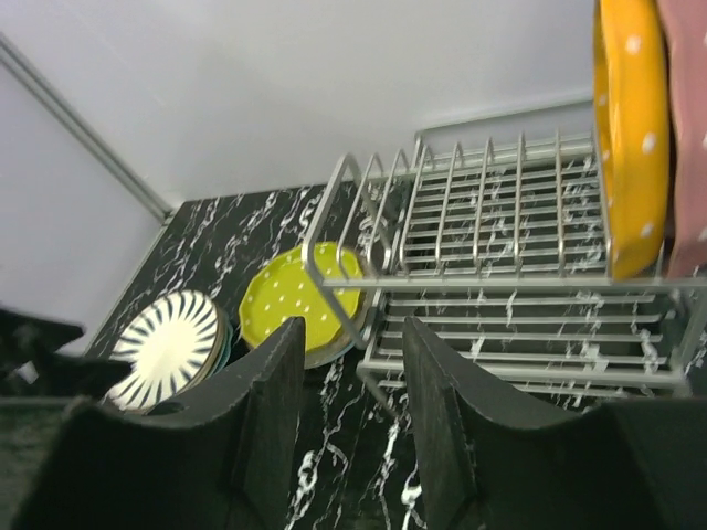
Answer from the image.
Prompt: How far away from the viewer does pixel (x=315, y=428) sit?
Response: 54.2 cm

Prompt: How far away from the viewer does pixel (x=602, y=470) sit?
Response: 3.5 cm

Prompt: How far away from the viewer does pixel (x=658, y=205) sit?
Response: 22.0 cm

Prompt: How far away from the viewer does pixel (x=139, y=203) sit?
Response: 101.4 cm

Prompt: How far away from the viewer does pixel (x=284, y=97) sit?
Response: 71.9 cm

Prompt: How far away from the viewer does pixel (x=678, y=21) sit?
Response: 20.0 cm

